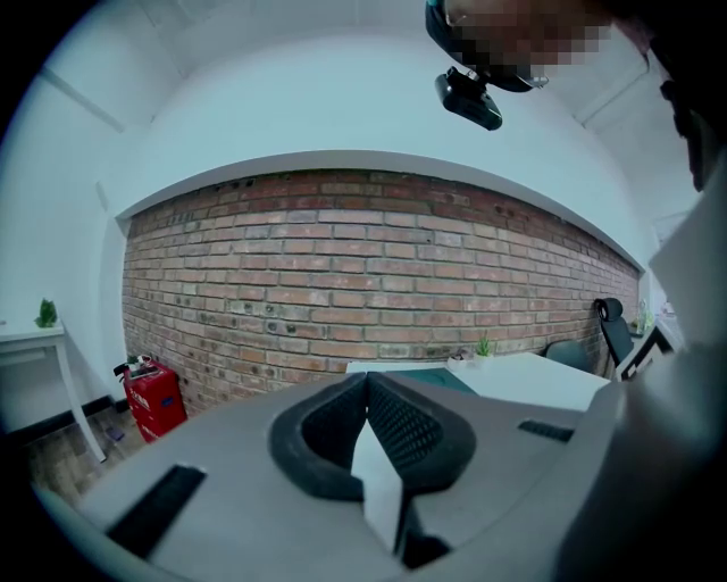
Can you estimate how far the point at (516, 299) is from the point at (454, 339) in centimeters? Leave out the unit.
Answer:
33.3
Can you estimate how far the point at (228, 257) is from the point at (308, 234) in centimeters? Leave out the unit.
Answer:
34.3
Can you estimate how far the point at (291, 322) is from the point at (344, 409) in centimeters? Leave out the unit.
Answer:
54.1
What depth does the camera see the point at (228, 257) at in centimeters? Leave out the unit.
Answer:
56.6
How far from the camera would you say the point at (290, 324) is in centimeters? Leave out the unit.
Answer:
56.3
